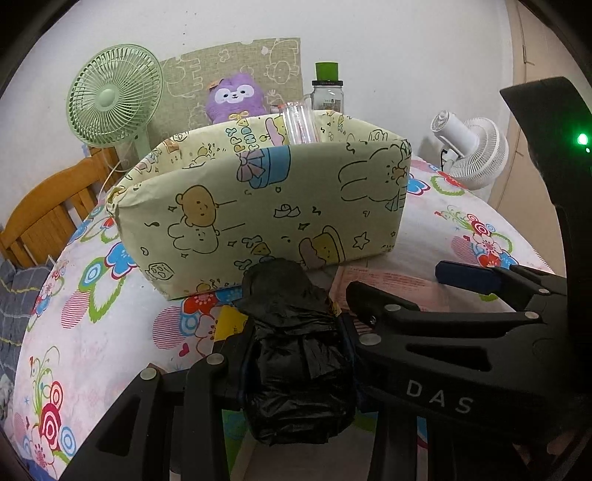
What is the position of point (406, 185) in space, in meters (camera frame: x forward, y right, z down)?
(0.138, 0.074, -0.050)

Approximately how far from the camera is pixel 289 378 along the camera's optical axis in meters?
0.067

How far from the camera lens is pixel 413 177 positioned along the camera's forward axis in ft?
0.987

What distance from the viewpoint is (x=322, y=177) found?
11.9cm

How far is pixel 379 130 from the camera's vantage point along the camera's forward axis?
0.144m

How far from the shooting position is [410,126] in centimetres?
62.6

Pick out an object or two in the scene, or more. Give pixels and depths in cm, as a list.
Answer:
- fabric bin (259, 207): 12.2 cm

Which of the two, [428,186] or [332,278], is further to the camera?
[428,186]

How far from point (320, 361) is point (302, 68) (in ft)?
2.183

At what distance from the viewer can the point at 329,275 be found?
6.82 inches

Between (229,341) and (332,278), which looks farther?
(332,278)

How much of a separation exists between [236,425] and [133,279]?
0.562ft

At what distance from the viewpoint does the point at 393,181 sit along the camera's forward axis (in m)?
0.132

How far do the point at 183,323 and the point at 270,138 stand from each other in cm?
20.5

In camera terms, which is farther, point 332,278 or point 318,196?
point 332,278

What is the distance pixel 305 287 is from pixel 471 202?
0.297m

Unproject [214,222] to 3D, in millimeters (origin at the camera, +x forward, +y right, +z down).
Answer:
(119, -47, -20)

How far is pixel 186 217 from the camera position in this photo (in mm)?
111
